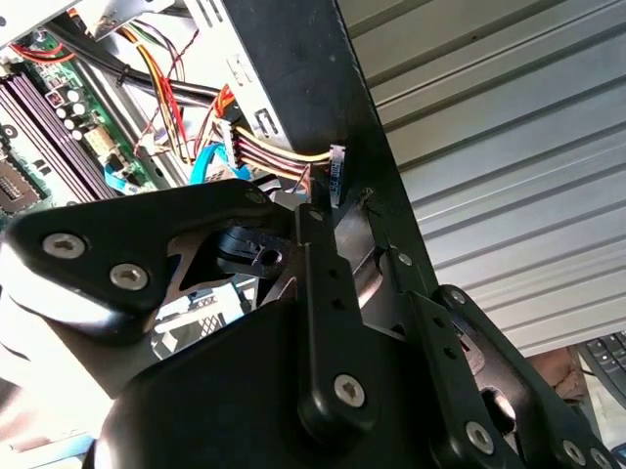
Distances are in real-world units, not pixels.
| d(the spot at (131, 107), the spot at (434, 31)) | 248 millimeters. |
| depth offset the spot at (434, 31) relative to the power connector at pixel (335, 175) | 138 millimeters. |
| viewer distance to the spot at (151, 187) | 337 millimeters. |
